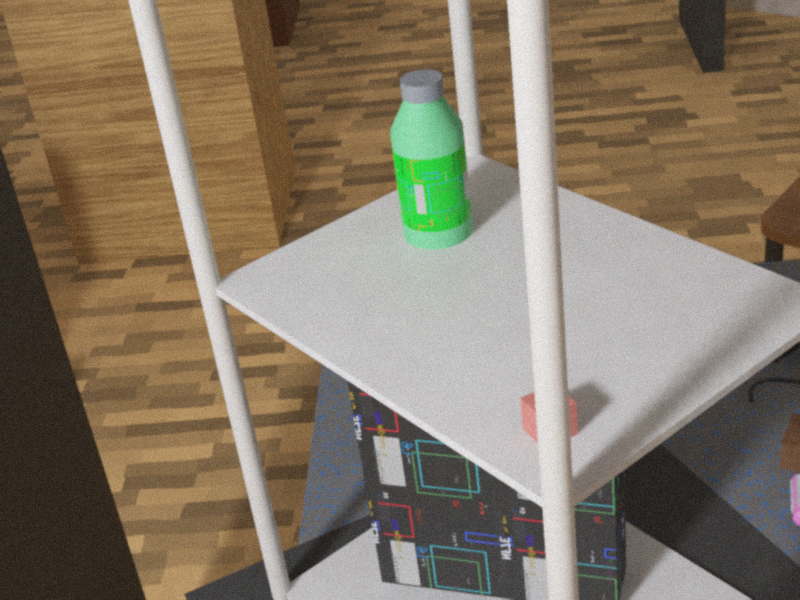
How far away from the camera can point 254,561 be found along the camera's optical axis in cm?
205.8

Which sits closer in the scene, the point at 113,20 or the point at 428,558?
the point at 428,558

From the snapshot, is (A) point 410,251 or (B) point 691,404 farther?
(A) point 410,251

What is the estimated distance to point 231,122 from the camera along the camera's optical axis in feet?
9.032

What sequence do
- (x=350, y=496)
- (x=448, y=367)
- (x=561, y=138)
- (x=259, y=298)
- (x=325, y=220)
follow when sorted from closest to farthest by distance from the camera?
(x=448, y=367)
(x=259, y=298)
(x=350, y=496)
(x=325, y=220)
(x=561, y=138)

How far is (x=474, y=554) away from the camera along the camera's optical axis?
102.8 cm

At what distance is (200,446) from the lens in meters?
2.332

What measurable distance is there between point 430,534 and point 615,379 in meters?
0.322

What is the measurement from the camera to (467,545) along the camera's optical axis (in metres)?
1.025

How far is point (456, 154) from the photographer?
886 millimetres

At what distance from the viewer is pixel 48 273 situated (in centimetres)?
295.2

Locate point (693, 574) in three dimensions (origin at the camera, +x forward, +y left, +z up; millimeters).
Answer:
(1047, -249, -233)

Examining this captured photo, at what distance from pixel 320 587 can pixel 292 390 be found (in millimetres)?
1372

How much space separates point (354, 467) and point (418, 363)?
1.459 ft

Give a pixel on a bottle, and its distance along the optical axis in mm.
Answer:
[430, 165], 881 mm

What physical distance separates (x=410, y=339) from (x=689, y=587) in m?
0.382

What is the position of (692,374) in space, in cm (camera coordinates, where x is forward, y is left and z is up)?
(75.9, -18.0, -4.6)

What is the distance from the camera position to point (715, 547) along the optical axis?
1079 mm
